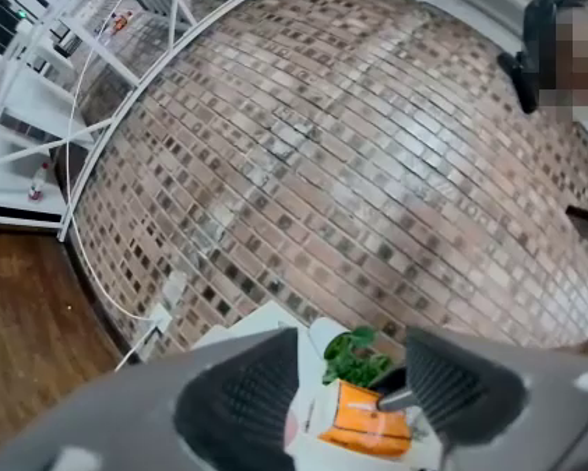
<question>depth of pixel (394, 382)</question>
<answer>Its depth is about 32.4 cm.</answer>
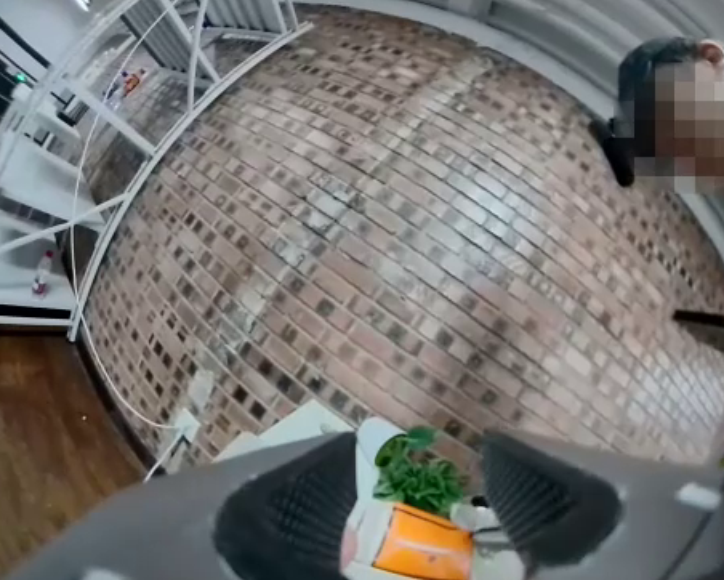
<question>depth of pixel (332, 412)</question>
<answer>Its depth is about 61.1 cm.</answer>
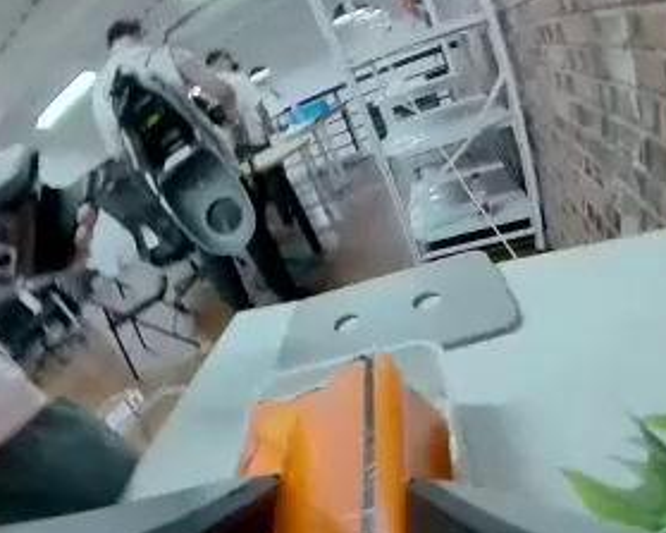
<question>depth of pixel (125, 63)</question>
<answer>Its depth is about 127.1 cm.</answer>
